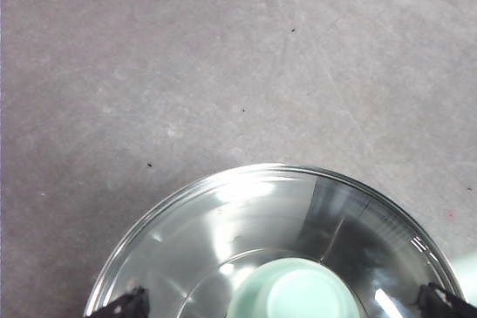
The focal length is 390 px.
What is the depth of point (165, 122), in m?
0.370
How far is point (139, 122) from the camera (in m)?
0.367
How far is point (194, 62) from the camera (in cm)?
40.6
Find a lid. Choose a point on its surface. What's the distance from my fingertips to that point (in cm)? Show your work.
Where the fingertips would meet: pixel (288, 297), depth ≈ 12.3 cm
Lid: pixel (242, 219), depth ≈ 20.5 cm
Forward = object depth − fingertip depth = 20.5 − 12.3 = 8.2 cm
Right of the fingertips ≈ -2.3 cm
Down from the fingertips ≈ -2.1 cm
Straight-line distance = √(forward² + right² + down²) = √(8.2² + (-2.3)² + (-2.1)²) = 8.8 cm
